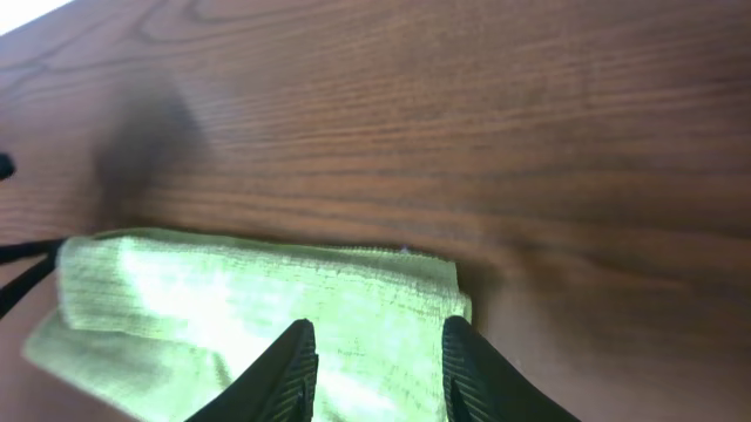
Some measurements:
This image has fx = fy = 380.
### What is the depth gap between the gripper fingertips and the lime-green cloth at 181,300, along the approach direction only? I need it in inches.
~4.5 in

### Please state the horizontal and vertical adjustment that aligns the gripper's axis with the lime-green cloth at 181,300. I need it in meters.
left by 0.117 m; down by 0.075 m

